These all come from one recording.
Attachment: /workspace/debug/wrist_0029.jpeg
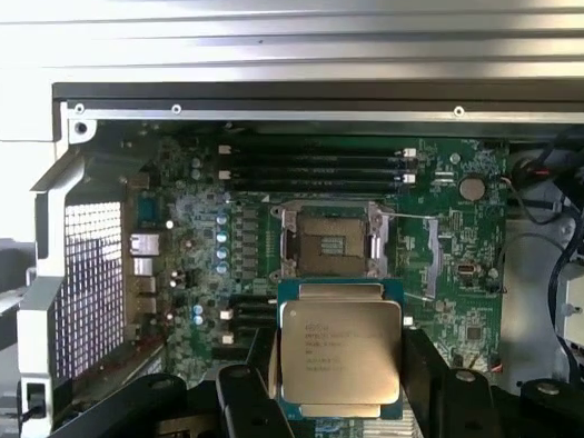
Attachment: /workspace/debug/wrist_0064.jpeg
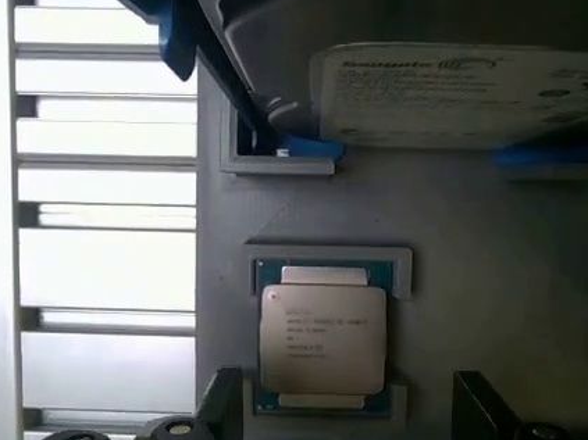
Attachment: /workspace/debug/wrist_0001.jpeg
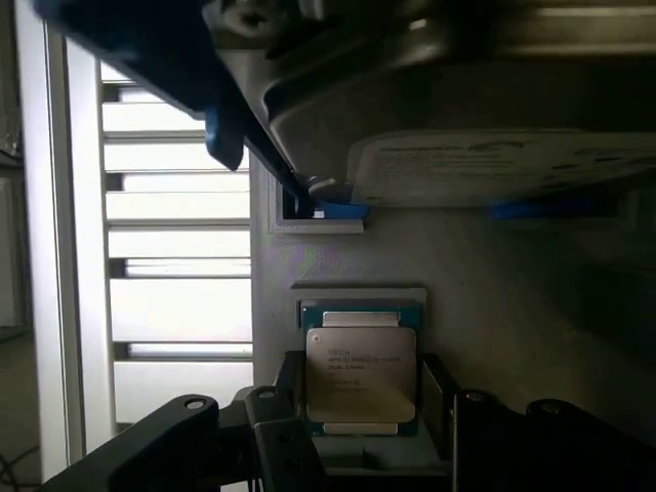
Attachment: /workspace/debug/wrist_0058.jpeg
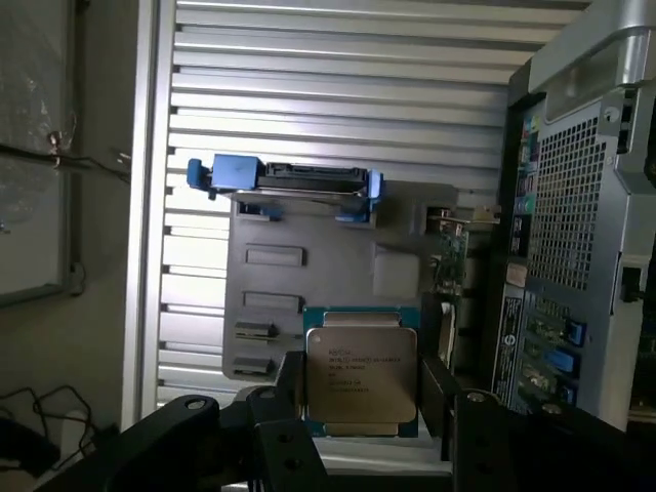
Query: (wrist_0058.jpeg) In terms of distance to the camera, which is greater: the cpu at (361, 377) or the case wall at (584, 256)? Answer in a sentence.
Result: The case wall is the farther one.
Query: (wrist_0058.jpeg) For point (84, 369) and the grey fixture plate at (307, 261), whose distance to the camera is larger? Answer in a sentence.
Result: I'd go with point (84, 369).
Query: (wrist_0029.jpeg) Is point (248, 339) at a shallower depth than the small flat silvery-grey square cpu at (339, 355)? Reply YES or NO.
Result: NO
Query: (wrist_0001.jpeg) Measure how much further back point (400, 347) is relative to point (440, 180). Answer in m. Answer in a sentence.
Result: It's 0.048m farther away.
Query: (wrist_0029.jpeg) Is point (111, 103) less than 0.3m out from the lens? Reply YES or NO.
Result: YES
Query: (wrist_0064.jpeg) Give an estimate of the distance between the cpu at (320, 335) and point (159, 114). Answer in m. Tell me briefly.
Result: Close to 0.099m.
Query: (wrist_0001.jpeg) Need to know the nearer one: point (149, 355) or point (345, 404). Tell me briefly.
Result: Point (345, 404).
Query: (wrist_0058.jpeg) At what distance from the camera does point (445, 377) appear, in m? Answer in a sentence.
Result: I'd estimate 0.121m.
